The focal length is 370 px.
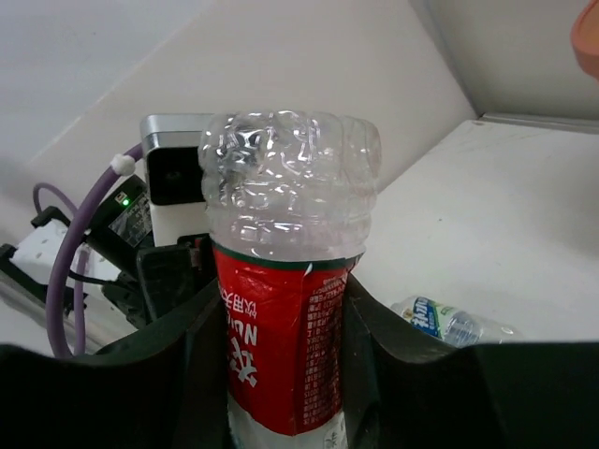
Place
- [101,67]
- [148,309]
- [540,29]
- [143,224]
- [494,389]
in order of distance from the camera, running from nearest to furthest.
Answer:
[494,389]
[148,309]
[143,224]
[540,29]
[101,67]

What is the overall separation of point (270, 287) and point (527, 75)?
0.81m

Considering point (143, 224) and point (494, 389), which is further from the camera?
point (143, 224)

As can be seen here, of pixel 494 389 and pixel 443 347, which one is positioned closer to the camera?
pixel 494 389

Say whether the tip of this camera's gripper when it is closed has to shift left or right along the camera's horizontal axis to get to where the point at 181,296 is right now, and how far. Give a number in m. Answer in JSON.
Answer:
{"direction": "left", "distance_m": 0.050}

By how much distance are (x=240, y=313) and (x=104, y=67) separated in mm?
783

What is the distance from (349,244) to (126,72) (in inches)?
30.63

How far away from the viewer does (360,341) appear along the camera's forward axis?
82mm

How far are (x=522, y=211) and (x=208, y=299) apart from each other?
1.932ft

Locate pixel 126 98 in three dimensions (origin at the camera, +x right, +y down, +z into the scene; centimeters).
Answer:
(-34.7, -25.6, 73.0)

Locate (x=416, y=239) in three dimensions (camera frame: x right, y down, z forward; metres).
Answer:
(0.211, 0.023, 0.680)

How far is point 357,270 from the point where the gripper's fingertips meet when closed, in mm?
592

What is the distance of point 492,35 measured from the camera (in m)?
0.71

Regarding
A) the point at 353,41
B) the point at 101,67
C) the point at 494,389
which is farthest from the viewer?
the point at 353,41

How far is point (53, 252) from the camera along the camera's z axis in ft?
1.28

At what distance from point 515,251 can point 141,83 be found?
0.73m

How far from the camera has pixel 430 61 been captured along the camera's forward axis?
836mm

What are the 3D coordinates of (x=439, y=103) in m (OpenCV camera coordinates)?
(0.326, -0.292, 0.868)

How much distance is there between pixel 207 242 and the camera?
0.627ft

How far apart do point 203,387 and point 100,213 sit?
183 mm

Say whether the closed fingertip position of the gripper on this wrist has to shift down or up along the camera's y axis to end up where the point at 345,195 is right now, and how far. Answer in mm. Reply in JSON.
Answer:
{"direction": "up", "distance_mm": 28}

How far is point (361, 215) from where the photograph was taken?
0.358 ft

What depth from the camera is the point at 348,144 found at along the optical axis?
0.351 feet

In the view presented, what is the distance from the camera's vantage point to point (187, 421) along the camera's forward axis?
0.250ft

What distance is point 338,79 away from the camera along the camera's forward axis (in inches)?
31.65

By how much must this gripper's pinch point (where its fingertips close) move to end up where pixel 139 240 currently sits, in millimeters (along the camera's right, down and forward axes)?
(-100, -10, 91)

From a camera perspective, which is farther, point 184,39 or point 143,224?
point 184,39
